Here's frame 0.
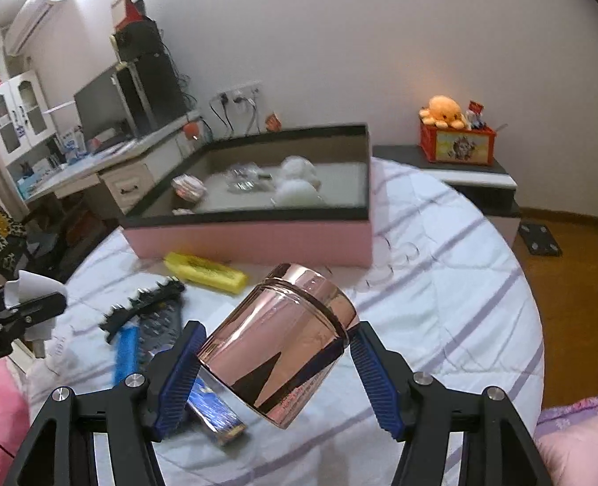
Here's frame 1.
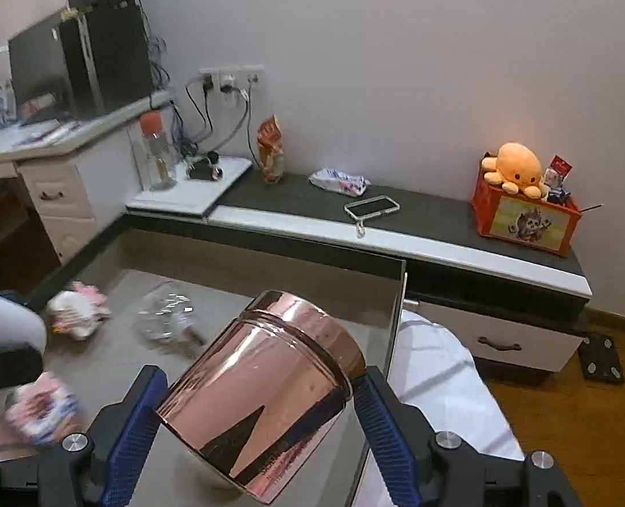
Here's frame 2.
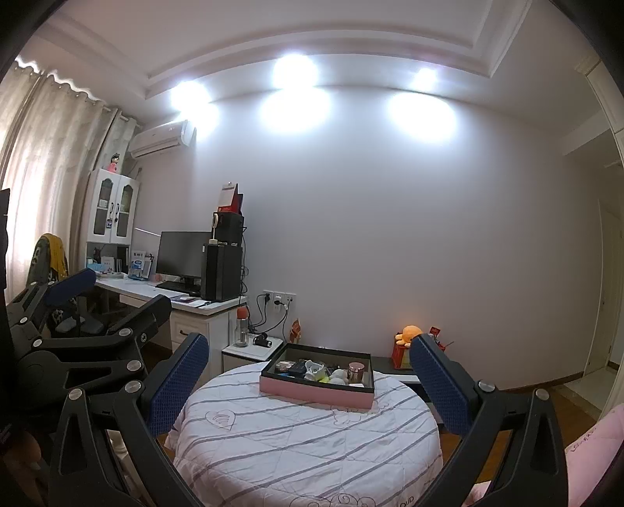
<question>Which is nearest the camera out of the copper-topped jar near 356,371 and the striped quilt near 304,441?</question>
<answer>The striped quilt.</answer>
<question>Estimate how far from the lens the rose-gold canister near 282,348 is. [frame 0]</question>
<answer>3.5 inches.</answer>
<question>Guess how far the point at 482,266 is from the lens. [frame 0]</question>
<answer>7.9 inches.</answer>
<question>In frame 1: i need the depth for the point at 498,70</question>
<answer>34.4 inches.</answer>
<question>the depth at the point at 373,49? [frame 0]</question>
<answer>37.8 inches.</answer>
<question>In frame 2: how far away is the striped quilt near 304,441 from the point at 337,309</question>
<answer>51.4 inches.</answer>
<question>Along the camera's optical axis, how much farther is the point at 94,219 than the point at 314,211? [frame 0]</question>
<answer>68.8 inches.</answer>
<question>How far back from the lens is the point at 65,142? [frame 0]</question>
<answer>58.4 inches.</answer>
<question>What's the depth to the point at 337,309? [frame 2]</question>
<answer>65.1 inches.</answer>
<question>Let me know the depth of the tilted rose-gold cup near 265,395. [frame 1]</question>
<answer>3.5 inches.</answer>
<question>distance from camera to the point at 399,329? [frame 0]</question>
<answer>6.9 inches.</answer>
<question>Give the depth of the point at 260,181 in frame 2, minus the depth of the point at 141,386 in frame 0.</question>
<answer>66.5 inches.</answer>
